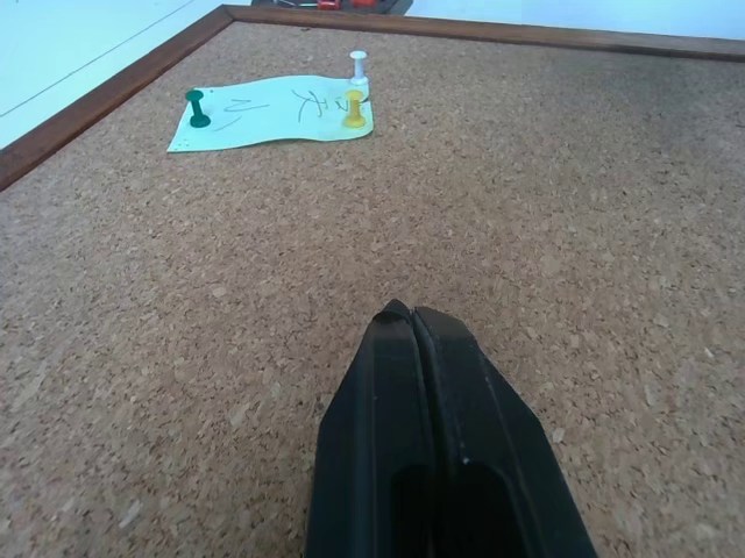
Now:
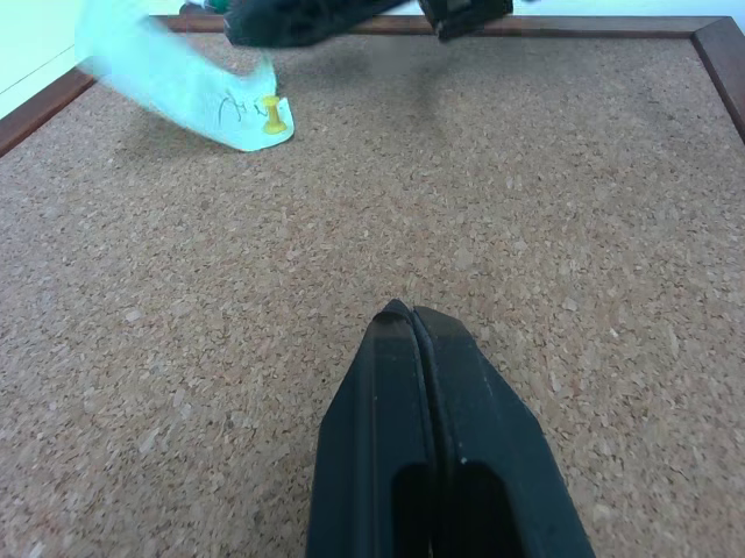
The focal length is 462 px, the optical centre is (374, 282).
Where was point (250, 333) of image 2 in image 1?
[337, 319]
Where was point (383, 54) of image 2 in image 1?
[460, 58]
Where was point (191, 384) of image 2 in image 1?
[279, 363]
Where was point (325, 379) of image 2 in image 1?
hidden
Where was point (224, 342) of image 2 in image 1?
[310, 325]
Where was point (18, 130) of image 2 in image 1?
[102, 105]
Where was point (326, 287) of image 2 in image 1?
[411, 281]
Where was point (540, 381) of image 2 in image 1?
[632, 393]
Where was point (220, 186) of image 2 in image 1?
[301, 174]
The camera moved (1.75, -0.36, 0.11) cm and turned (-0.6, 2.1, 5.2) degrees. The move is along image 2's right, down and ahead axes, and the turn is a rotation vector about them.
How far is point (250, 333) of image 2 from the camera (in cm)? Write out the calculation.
Same point in image 1: (337, 319)
Lens distortion: small
With the camera's turn undone = (337, 319) rotated by (0.6, -2.1, -5.2) degrees = (323, 318)
Shift in x = 323 − 250 = 73 px
Pixels from centre = 323 − 374 = -51 px
Depth = (focal length × move right − pixels from centre × move ahead) / shift = (462 × 1.75 − (-51) × 0.11) / 73 = (808.5 − (-5.61)) / 73 = 814.11 / 73 = 11.2 cm
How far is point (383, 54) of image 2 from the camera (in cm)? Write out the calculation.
Same point in image 1: (460, 58)
Lens distortion: small
With the camera's turn undone = (460, 58) rotated by (0.6, -2.1, -5.2) degrees = (422, 47)
Shift in x = 422 − 383 = 39 px
Pixels from centre = 422 − 374 = 48 px
Depth = (focal length × move right − pixels from centre × move ahead) / shift = (462 × 1.75 − 48 × 0.11) / 39 = (808.5 − 5.28) / 39 = 803.22 / 39 = 20.6 cm
